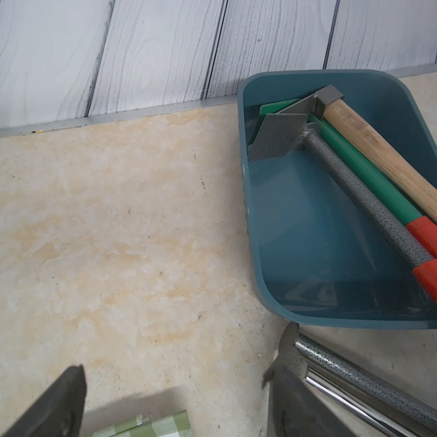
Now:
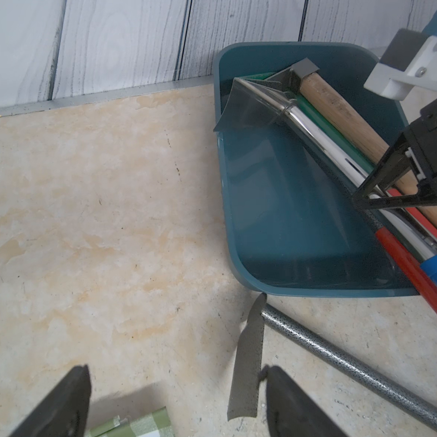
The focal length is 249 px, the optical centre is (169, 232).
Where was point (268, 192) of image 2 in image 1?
[292, 207]
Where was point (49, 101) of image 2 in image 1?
[85, 117]
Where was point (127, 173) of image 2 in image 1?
[155, 186]
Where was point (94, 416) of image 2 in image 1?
[117, 414]
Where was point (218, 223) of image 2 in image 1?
[241, 236]
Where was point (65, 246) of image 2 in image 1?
[96, 252]
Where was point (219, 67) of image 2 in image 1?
[244, 91]
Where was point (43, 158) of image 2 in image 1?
[79, 169]
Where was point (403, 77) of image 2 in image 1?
moved
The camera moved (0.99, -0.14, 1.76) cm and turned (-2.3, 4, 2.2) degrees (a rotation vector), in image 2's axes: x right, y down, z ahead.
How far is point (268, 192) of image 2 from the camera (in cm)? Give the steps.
Same point in image 1: (292, 207)
Lens distortion: small
With the camera's turn undone = (292, 207) rotated by (2.3, -4, -2.2) degrees = (270, 194)
Shift in x = 270 − 268 = 2 px, too small to triangulate
Estimated depth ≈ 36.2 cm
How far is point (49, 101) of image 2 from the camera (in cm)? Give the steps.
Same point in image 1: (85, 117)
Lens distortion: small, but non-square pixels can throw off triangulation
Estimated depth ≈ 42.2 cm
